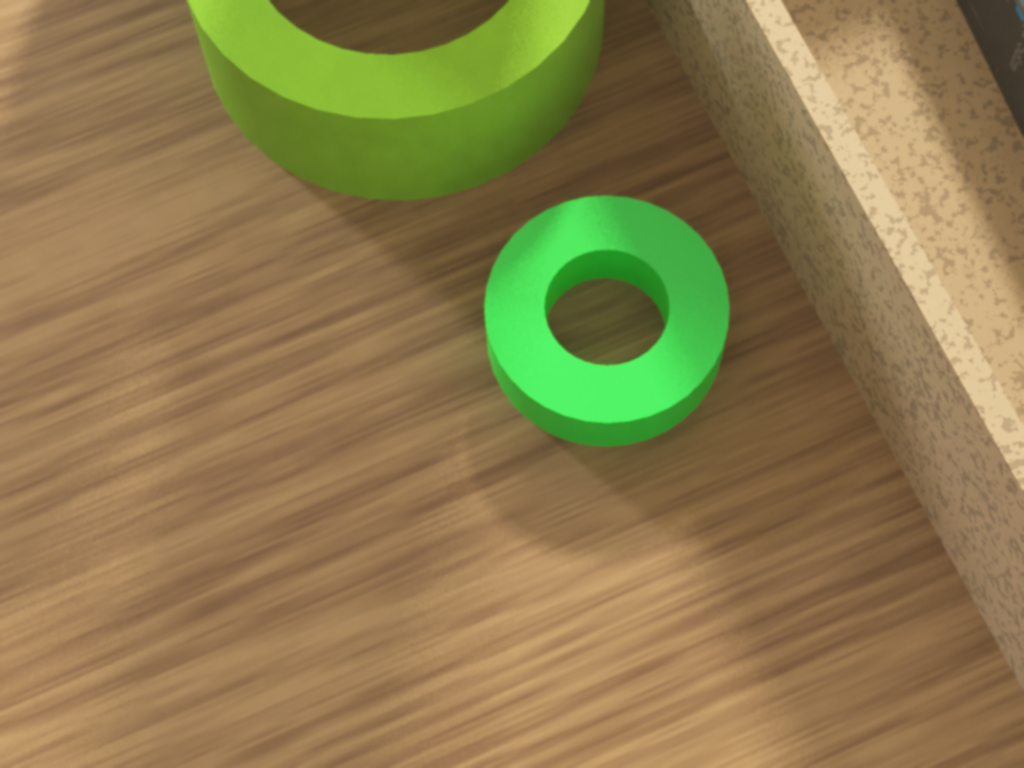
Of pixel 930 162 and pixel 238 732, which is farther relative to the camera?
pixel 930 162

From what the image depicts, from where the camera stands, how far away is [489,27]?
54.5 centimetres

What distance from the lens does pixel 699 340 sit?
1.793 ft

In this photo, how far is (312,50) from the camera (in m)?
0.544

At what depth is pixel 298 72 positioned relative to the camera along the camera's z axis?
54.2cm

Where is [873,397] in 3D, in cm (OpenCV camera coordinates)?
(9.2, 0.3, 55.2)

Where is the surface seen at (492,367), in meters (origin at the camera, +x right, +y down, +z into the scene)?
(-0.005, -0.004, 0.564)

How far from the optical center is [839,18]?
23.45 inches

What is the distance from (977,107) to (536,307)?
13.7 centimetres

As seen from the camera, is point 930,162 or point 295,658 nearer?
point 295,658

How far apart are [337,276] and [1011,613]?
19.4 cm

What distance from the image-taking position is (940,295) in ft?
1.606

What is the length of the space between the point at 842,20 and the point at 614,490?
0.488 ft

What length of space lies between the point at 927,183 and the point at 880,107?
25mm

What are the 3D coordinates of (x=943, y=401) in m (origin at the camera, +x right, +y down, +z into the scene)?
(0.100, 0.004, 0.500)

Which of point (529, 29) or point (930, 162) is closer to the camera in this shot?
point (529, 29)

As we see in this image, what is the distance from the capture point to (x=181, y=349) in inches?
22.39

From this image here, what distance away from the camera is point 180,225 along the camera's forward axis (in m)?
0.581

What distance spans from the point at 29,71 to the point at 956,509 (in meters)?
0.278

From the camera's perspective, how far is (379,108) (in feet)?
1.766

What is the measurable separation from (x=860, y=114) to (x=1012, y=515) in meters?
0.143
